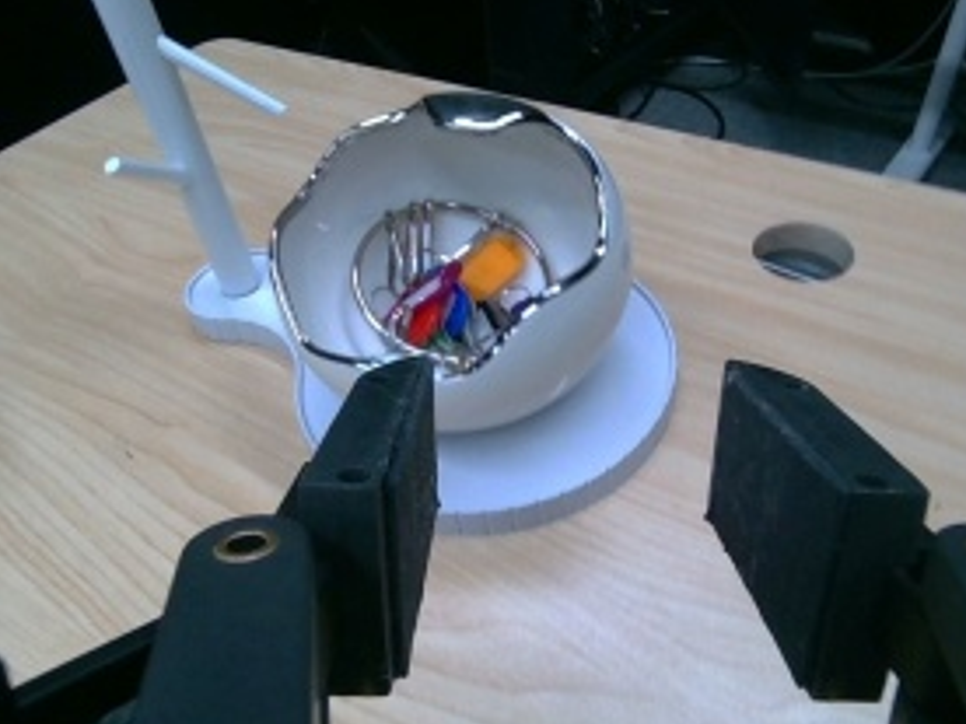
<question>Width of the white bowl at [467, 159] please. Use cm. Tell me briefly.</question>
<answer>The white bowl at [467, 159] is roughly 12.7 centimeters across.</answer>
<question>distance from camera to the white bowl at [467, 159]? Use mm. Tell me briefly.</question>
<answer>In camera coordinates, the white bowl at [467, 159] has a depth of 333 millimeters.</answer>
